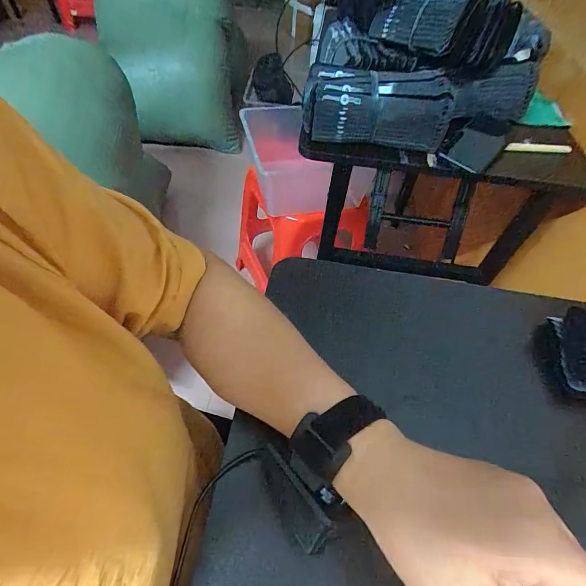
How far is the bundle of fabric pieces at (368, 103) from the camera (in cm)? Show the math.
Opposite edges: (301, 102), (452, 117)
True size ≈ 24.2 cm
Apparent size = sqrt((452 - 301)^2 + (117 - 102)^2) = 152 px
Focal length ≈ 350 px
Depth = focal length * true size / apparent size = 350 * 24.2 / 152 = 55.7 cm
